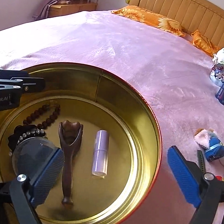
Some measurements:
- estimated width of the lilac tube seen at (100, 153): 22 millimeters
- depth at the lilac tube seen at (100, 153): 206 millimeters
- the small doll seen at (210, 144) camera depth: 271 millimeters
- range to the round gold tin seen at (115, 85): 254 millimeters
